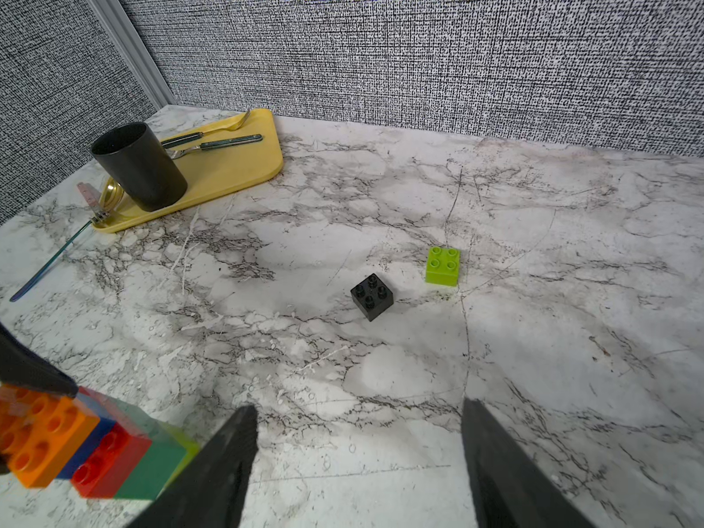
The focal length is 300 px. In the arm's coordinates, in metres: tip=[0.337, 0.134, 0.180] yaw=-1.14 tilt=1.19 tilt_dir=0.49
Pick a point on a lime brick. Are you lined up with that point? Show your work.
Lime brick: at (442, 262)
Where the gripper would land, going straight down: (391, 487)
Gap right in the picture ~ 0.067 m
Gap up in the picture ~ 0.174 m
Picture right, in the arm's axes = (cos(yaw), sin(yaw)) = (cos(-1.14), sin(-1.14)) = (0.418, -0.909)
Picture up, in the arm's axes = (-sin(yaw), cos(yaw)) = (0.909, 0.418)
Move = gap right * picture right + gap up * picture up = 0.067 * (0.418, -0.909) + 0.174 * (0.909, 0.418) = (0.186, 0.012) m
Goal = tip + move = (0.337, 0.134) + (0.186, 0.012) = (0.523, 0.146) m
Length of the move = sqrt(0.186**2 + 0.012**2) = 0.186 m
Lined up (within 0.02 m)? 0.186 >= 0.02, so no
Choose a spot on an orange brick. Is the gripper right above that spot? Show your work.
Orange brick: at (37, 426)
Where the gripper would land, going straight down: (391, 487)
Gap right in the picture ~ -0.155 m
Gap up in the picture ~ 0.010 m
Picture right, in the arm's axes = (cos(yaw), sin(yaw)) = (cos(-1.14), sin(-1.14)) = (0.418, -0.909)
Picture up, in the arm's axes = (-sin(yaw), cos(yaw)) = (0.909, 0.418)
Move = gap right * picture right + gap up * picture up = -0.155 * (0.418, -0.909) + 0.010 * (0.909, 0.418) = (-0.056, 0.145) m
Goal = tip + move = (0.337, 0.134) + (-0.056, 0.145) = (0.281, 0.279) m
Length of the move = sqrt((-0.056)**2 + 0.145**2) = 0.155 m
Lined up (within 0.02 m)? 0.155 >= 0.02, so no
